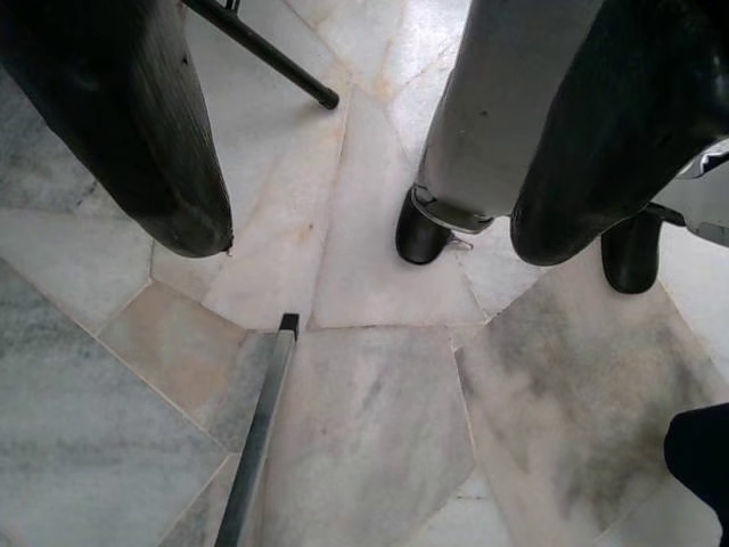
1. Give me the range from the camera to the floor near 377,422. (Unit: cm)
61.1 centimetres
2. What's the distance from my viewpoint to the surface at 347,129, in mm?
628 millimetres
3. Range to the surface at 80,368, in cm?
63.0 centimetres
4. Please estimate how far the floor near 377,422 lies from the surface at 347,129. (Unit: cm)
40.0 centimetres
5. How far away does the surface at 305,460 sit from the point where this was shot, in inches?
24.0 inches
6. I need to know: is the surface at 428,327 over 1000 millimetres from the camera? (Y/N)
N
